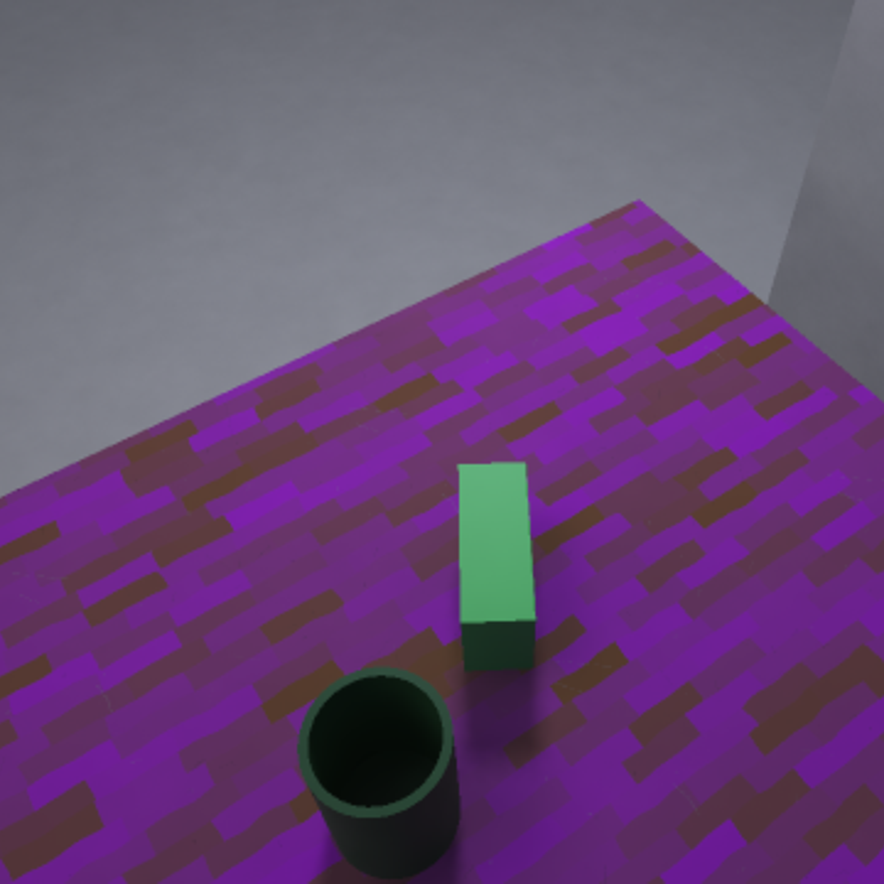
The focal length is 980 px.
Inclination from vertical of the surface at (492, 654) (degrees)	0°
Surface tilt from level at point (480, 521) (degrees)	0°
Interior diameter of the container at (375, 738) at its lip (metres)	0.056 m
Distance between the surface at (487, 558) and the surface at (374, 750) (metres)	0.109 m
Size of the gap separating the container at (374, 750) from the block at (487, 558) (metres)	0.048 m
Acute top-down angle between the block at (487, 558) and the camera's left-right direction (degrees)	90°
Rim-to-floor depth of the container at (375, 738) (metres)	0.087 m
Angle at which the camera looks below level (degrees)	52°
